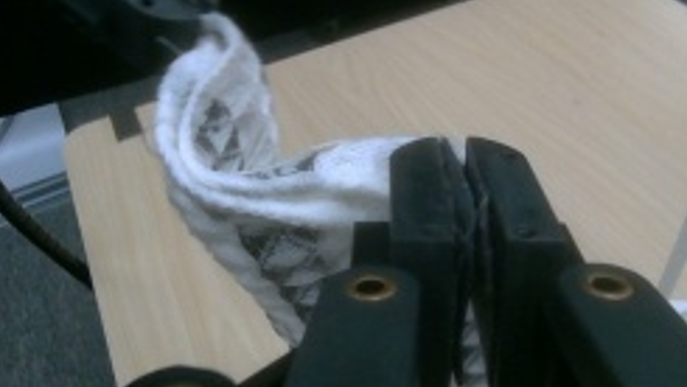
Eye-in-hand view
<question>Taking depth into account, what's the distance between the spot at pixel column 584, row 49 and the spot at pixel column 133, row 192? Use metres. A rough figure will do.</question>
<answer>Roughly 0.41m in a straight line.</answer>
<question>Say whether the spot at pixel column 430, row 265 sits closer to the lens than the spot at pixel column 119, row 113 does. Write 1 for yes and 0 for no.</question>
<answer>1</answer>
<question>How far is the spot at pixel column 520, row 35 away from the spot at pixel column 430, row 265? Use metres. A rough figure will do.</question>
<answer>roughly 0.54m</answer>
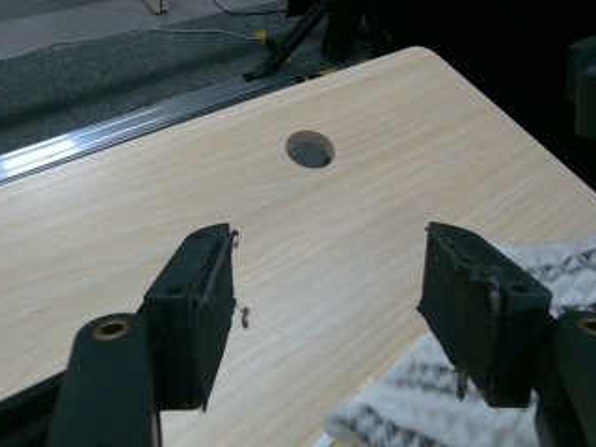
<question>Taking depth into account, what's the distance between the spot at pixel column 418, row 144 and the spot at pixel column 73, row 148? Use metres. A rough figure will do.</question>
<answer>Roughly 0.98m in a straight line.</answer>
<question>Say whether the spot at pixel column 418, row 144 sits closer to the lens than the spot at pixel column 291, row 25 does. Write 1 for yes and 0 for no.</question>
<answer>1</answer>
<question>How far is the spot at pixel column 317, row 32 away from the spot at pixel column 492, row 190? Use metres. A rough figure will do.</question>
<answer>roughly 1.34m</answer>
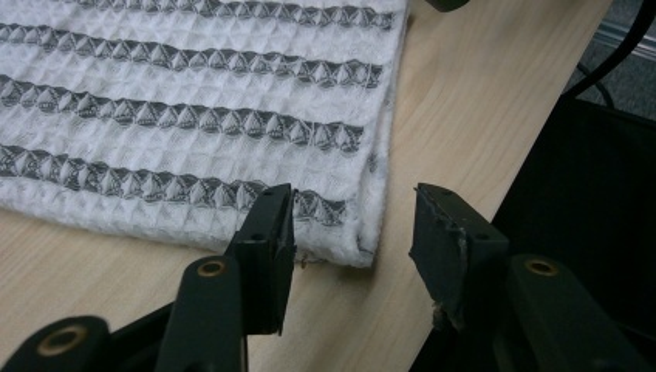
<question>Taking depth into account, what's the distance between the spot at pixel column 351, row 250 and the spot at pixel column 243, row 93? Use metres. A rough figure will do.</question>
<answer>Roughly 0.09m in a straight line.</answer>
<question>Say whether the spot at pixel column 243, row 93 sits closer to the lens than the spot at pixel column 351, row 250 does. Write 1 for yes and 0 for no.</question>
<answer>0</answer>
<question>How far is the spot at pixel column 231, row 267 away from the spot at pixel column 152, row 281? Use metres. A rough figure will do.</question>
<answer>roughly 0.07m</answer>
